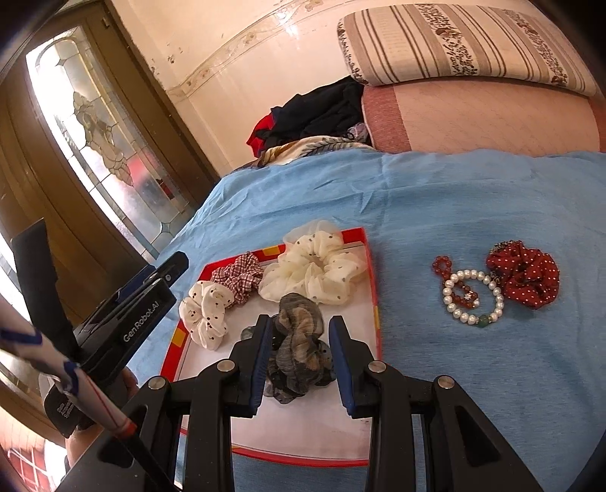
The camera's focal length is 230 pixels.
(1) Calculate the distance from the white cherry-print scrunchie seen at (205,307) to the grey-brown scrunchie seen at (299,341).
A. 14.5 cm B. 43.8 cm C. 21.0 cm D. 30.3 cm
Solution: A
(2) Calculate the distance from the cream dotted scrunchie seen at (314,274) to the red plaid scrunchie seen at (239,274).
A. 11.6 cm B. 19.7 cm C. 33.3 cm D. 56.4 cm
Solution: A
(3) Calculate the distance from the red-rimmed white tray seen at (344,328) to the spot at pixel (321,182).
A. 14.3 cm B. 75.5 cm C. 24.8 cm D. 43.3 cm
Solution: D
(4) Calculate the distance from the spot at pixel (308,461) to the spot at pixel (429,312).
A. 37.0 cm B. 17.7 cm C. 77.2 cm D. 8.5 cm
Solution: B
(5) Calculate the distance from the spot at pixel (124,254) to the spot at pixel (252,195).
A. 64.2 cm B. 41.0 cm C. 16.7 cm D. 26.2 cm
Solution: A
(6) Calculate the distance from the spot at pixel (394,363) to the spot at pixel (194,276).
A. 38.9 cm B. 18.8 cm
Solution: A
